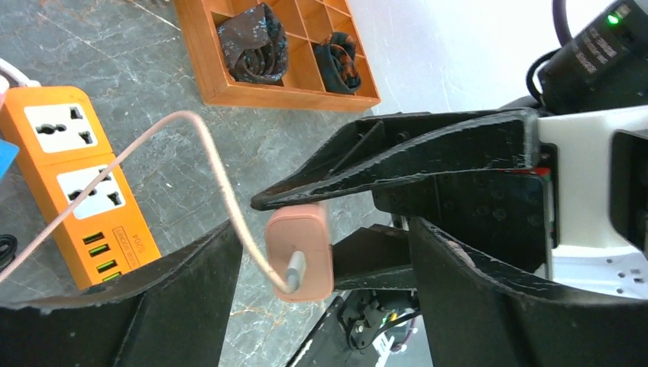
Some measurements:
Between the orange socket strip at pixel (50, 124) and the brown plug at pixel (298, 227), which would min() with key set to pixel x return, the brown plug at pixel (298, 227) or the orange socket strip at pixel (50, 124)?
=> the orange socket strip
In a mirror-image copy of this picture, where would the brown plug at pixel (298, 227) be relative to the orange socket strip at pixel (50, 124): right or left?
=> left
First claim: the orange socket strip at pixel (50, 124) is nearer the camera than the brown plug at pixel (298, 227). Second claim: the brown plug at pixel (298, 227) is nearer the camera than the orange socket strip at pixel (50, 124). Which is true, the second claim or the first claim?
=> the second claim
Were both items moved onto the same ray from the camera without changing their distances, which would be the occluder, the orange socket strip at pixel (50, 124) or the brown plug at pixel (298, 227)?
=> the brown plug
